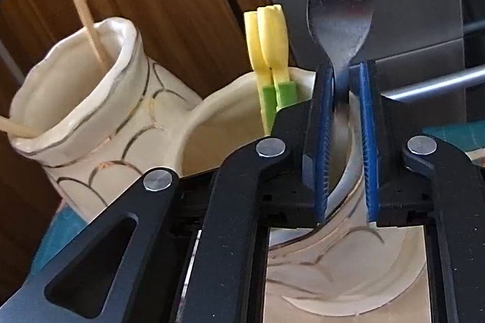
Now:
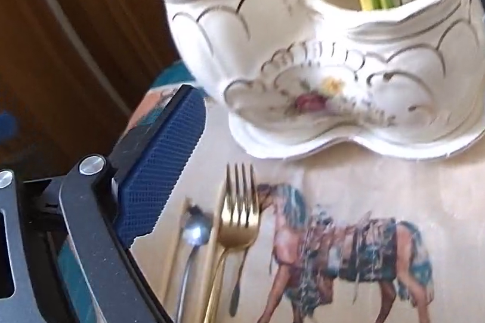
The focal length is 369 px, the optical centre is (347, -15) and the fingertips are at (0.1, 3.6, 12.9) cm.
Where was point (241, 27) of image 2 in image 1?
[97, 198]
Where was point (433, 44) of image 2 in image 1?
[311, 261]
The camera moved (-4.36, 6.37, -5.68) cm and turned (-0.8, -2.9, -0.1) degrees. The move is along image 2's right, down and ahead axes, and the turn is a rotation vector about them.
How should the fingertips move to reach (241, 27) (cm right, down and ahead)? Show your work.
In image 1: (97, 198)
Lens distortion: too large to triangulate
Depth ≈ 16.4 cm
Right of the camera ≈ -4.9 cm
Down from the camera ≈ 1.9 cm
Offset = (right, down, depth) − fingertips = (-4.9, 1.9, 16.4) − (0.1, 3.6, 12.9) = (-5.0, -1.7, 3.5) cm
Would the fingertips close on that exact spot? no
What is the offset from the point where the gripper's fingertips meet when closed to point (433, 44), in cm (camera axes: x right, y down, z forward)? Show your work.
In image 1: (311, 261)
Lens distortion: too large to triangulate
Depth ≈ 15.4 cm
Right of the camera ≈ 3.7 cm
Down from the camera ≈ 2.6 cm
Offset = (right, down, depth) − fingertips = (3.7, 2.6, 15.4) − (0.1, 3.6, 12.9) = (3.6, -1.0, 2.5) cm
Would the fingertips close on that exact spot? no
